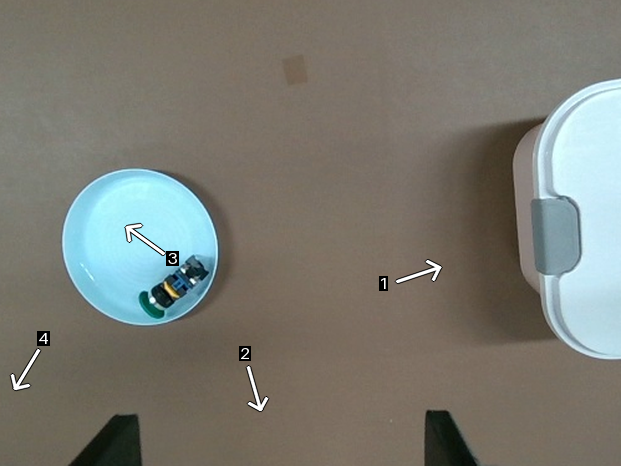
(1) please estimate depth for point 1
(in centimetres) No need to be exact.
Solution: about 56 cm
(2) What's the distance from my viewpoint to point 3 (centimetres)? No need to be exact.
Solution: about 57 cm
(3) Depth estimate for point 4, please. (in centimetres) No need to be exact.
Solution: about 62 cm
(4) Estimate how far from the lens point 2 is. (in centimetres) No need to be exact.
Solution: about 60 cm
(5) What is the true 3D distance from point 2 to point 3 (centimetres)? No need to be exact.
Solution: about 28 cm
